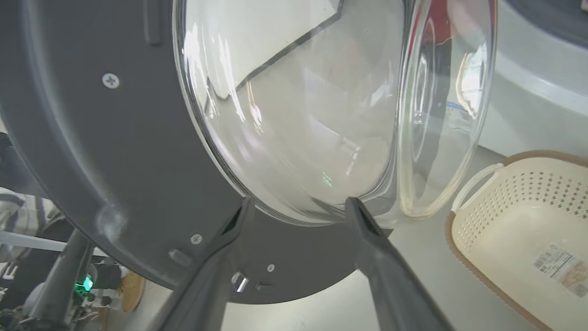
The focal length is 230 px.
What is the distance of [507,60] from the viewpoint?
36.7 centimetres

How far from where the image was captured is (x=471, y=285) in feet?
1.479

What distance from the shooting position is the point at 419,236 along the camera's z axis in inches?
23.13

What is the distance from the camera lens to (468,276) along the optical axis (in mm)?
464

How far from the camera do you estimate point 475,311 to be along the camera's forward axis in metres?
0.419

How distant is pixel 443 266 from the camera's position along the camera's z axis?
0.510 meters

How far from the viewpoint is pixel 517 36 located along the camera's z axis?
1.060ft

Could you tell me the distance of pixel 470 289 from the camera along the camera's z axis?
0.447m
